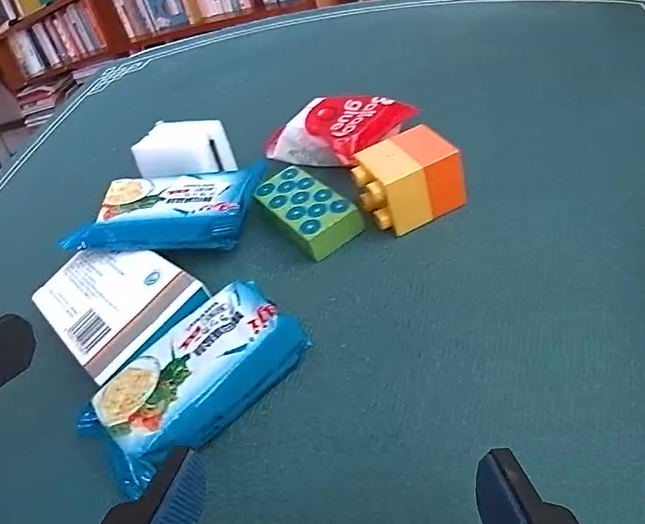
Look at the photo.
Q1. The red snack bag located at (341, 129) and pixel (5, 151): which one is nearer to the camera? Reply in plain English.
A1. Between the red snack bag located at (341, 129) and pixel (5, 151), the one that comes first in depth is the red snack bag located at (341, 129).

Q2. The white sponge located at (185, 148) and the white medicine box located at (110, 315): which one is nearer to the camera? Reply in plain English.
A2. Between the white sponge located at (185, 148) and the white medicine box located at (110, 315), the one that comes first in depth is the white medicine box.

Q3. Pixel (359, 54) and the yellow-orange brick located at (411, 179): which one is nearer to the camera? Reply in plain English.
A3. Between pixel (359, 54) and the yellow-orange brick located at (411, 179), the one that comes first in depth is the yellow-orange brick located at (411, 179).

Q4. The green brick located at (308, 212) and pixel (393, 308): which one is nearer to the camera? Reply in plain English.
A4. Between the green brick located at (308, 212) and pixel (393, 308), the one that comes first in depth is pixel (393, 308).

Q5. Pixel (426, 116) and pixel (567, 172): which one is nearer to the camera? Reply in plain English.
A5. Between pixel (426, 116) and pixel (567, 172), the one that comes first in depth is pixel (567, 172).

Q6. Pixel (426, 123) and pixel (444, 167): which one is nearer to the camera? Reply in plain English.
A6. Between pixel (426, 123) and pixel (444, 167), the one that comes first in depth is pixel (444, 167).

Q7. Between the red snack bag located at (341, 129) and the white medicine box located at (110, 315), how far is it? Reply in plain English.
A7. In the real scene, the white medicine box located at (110, 315) and the red snack bag located at (341, 129) are separated by 0.149 m, point to point.

